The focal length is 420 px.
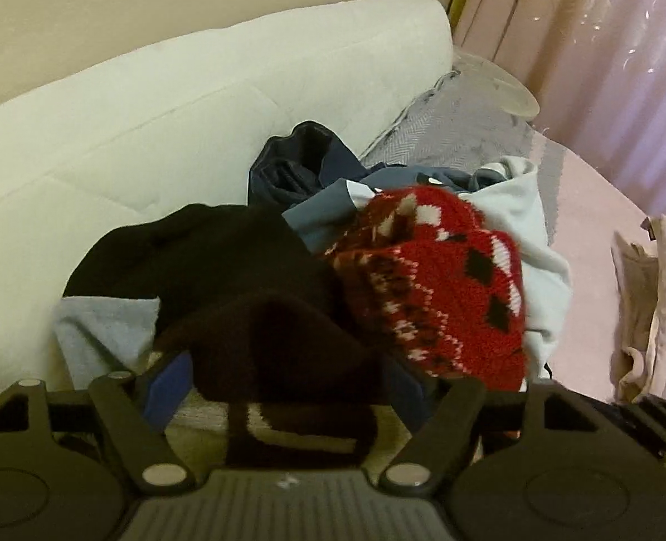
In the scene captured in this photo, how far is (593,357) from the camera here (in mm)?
556

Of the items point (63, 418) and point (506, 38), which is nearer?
point (63, 418)

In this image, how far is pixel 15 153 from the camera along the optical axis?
20.7cm

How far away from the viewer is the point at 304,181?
1.404ft

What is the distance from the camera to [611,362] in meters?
0.56

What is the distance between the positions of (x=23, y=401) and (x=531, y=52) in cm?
152.1

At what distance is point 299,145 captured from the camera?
0.45 meters

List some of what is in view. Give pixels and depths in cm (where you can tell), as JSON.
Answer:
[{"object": "red knit sweater", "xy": [437, 303]}, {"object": "dark brown knit cloth", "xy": [275, 348]}, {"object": "pink bedspread", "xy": [588, 258], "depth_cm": 68.4}, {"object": "white quilted mattress", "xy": [102, 136]}, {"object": "navy garment", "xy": [292, 164], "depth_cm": 43.4}, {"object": "pink curtain", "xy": [633, 43]}]

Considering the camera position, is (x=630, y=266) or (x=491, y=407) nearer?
(x=491, y=407)

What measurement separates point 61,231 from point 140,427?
228mm

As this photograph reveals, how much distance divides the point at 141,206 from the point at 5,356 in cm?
15.8

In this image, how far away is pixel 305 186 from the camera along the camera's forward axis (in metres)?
0.43

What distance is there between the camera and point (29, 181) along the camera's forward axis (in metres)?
0.21

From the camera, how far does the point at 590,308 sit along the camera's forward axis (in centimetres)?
61.2

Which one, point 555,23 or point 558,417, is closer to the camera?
point 558,417

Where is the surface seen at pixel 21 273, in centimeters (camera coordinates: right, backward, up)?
(-20.2, -21.6, -0.3)

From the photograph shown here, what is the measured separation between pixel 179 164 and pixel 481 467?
0.33 m

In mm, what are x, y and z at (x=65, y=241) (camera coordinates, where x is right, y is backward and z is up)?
(-183, -242, 20)
